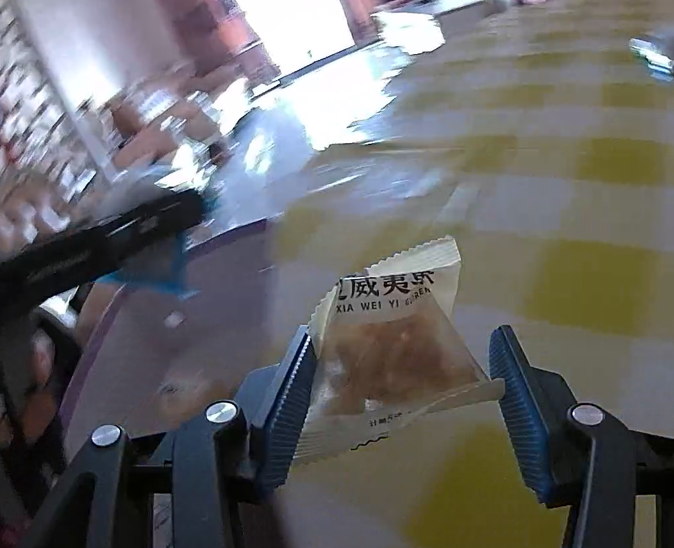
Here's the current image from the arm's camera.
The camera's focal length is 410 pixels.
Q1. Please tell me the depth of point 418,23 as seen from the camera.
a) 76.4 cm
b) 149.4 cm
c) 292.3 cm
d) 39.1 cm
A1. c)

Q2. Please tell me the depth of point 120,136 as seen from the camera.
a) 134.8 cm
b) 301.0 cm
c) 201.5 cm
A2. b)

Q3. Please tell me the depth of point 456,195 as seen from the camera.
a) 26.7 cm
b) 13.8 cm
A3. a)

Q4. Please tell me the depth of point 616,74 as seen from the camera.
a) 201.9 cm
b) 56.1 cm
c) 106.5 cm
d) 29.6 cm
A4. d)

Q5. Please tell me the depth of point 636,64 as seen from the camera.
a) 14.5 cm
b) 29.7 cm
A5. b)

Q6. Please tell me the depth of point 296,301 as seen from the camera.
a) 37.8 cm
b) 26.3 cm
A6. b)

